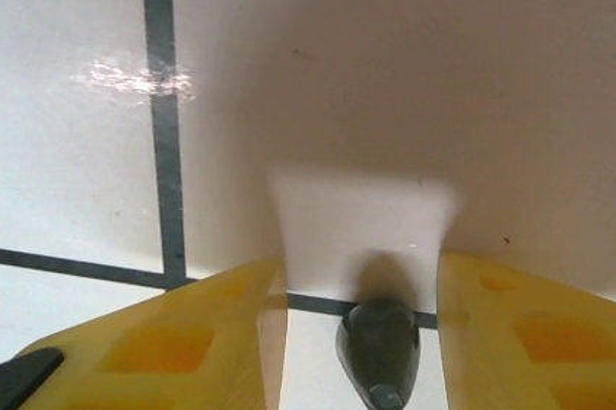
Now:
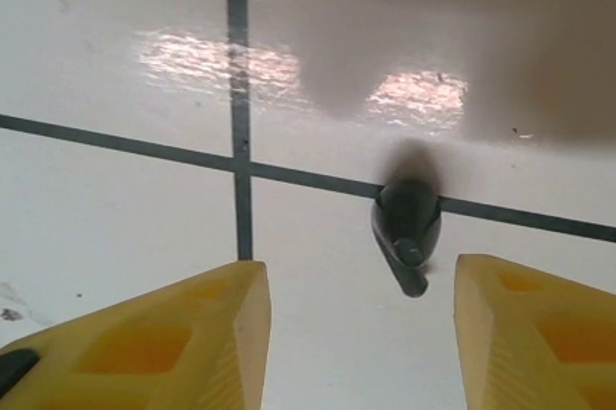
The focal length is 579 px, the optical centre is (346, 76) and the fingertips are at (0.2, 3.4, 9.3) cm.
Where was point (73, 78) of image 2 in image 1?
out of view
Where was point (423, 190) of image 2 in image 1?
[399, 313]
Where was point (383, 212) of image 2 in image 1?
[351, 338]
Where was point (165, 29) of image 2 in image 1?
[70, 124]
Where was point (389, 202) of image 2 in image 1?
[359, 327]
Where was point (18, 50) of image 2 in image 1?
out of view
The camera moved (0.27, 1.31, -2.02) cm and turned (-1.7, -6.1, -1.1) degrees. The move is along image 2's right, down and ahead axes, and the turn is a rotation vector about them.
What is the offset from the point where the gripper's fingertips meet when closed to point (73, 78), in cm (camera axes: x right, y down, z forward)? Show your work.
In image 1: out of view, so can't triangulate
Depth by eye ~ 12.0 cm
Right of the camera = (x - centre x) * depth / focal length = (73 - 346) * 12.0 / 579 = -5.7 cm
Down from the camera = (y - centre y) * depth / focal length = (78 - 76) * 12.0 / 579 = 0.0 cm
From the fingertips = (right, down, depth) - fingertips = (-5.7, 0.0, 12.0) - (0.2, 3.4, 9.3) = (-5.9, -3.4, 2.7) cm
Would closing now pinch that exact spot? no
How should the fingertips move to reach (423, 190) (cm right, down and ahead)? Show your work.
In image 1: (399, 313)
Lens distortion: small
Corrected for the turn = (399, 313) rotated by (1.7, 6.1, 1.1) degrees = (457, 298)
Shift in y = 298 - 190 = 108 px
Pixels from centre = 298 - 76 = 222 px
Depth = (focal length * move down - pixels from centre * move ahead) / shift = (579 * 1.31 - 222 * (-2.02)) / 108 = (758.49 - (-448.44)) / 108 = 1206.93 / 108 = 11.2 cm
Right of the camera = (x - centre x) * depth / focal length = (423 - 346) * 11.2 / 579 = 1.5 cm
Down from the camera = (y - centre y) * depth / focal length = (190 - 76) * 11.2 / 579 = 2.2 cm
From the fingertips = (right, down, depth) - fingertips = (1.5, 2.2, 11.2) - (0.2, 3.4, 9.3) = (1.3, -1.2, 1.9) cm
Would closing now pinch that exact spot? no
